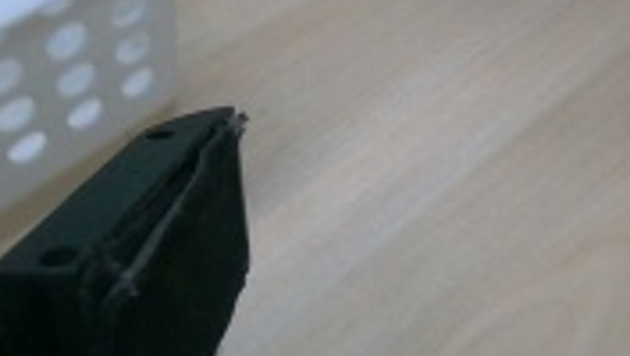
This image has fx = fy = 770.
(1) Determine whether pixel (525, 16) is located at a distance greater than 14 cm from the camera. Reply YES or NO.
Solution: YES
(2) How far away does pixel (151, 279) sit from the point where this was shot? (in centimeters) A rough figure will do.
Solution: About 8 cm
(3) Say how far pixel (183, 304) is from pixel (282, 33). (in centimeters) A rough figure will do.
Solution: About 17 cm
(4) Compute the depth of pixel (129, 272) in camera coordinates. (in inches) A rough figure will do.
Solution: About 3 in
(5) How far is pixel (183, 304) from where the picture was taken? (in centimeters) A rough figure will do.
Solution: About 8 cm
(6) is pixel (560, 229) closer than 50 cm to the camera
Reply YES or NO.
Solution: YES
